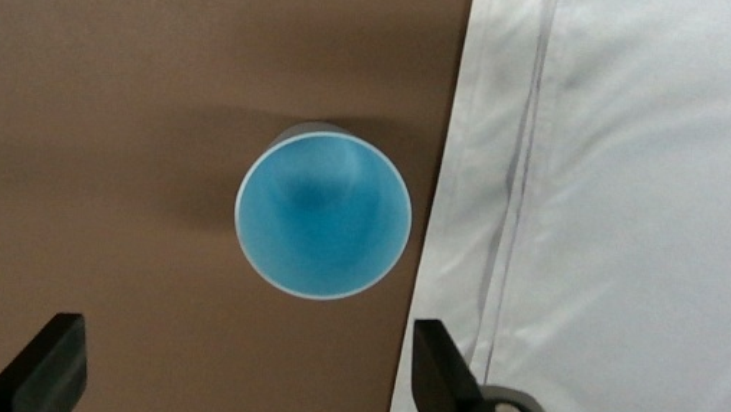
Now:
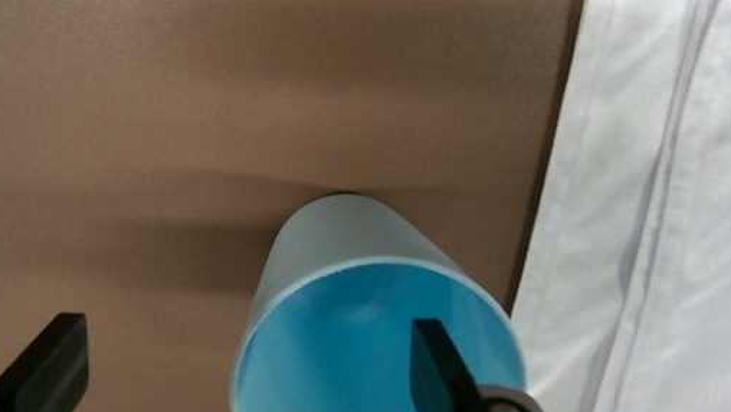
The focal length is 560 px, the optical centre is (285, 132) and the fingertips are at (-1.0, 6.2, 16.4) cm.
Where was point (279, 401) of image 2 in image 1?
[265, 240]
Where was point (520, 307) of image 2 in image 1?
[437, 204]
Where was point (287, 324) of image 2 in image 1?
[270, 202]
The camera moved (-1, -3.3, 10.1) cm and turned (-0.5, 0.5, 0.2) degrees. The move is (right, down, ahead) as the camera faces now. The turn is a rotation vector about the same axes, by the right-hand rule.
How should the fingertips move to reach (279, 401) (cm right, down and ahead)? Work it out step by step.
Match in image 1: (265, 240)
Lens distortion: small
Corrected for the turn = (265, 240) rotated by (0.5, -0.5, -0.2) degrees = (261, 235)
Shift in y = 235 - 401 = -166 px
Pixels from centre = 235 - 132 = 103 px
Depth = (focal length * move down - pixels from centre * move ahead) / shift = (560 * (-3.3) - 103 * 10.1) / (-166) = (-1848 - 1040.3) / (-166) = -2888.3 / (-166) = 17.4 cm
Right of the camera = (x - centre x) * depth / focal length = (279 - 285) * 17.4 / 560 = -0.2 cm
Down from the camera = (y - centre y) * depth / focal length = (401 - 132) * 17.4 / 560 = 8.4 cm
From the fingertips = (right, down, depth) - fingertips = (-0.2, 8.4, 17.4) - (-1.0, 6.2, 16.4) = (0.8, 2.2, 1.0) cm
Between the fingers? no
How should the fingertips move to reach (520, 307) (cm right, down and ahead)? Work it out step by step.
Match in image 1: (437, 204)
Lens distortion: small
Corrected for the turn = (437, 204) rotated by (0.5, -0.5, -0.2) degrees = (432, 198)
Shift in y = 198 - 307 = -109 px
Pixels from centre = 198 - 132 = 66 px
Depth = (focal length * move down - pixels from centre * move ahead) / shift = (560 * (-3.3) - 66 * 10.1) / (-109) = (-1848 - 666.6) / (-109) = -2514.6 / (-109) = 23.1 cm
Right of the camera = (x - centre x) * depth / focal length = (520 - 285) * 23.1 / 560 = 9.7 cm
Down from the camera = (y - centre y) * depth / focal length = (307 - 132) * 23.1 / 560 = 7.2 cm
From the fingertips = (right, down, depth) - fingertips = (9.7, 7.2, 23.1) - (-1.0, 6.2, 16.4) = (10.7, 1.0, 6.7) cm
Between the fingers? no
